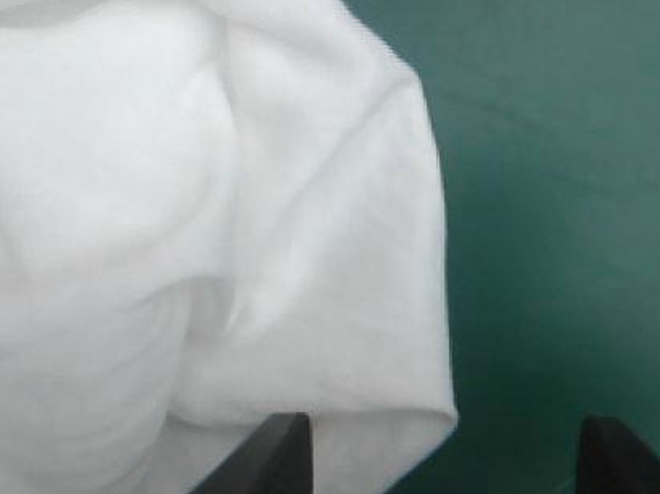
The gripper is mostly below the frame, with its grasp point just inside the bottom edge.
Which way, and how far, should the hand shift sideways to be centered on the T-shirt near x=243, y=205? Answer in centimeters.
Just about 4 cm left.
Looking down the gripper's axis, how far ahead of the tips is the T-shirt near x=243, y=205? Answer in centimeters.
3 cm in the pointing direction.
Where is the T-shirt near x=243, y=205 vertically relative to where my hand is pointing, in the wrist camera image? Answer in centimeters.
Looks like 3 cm up.
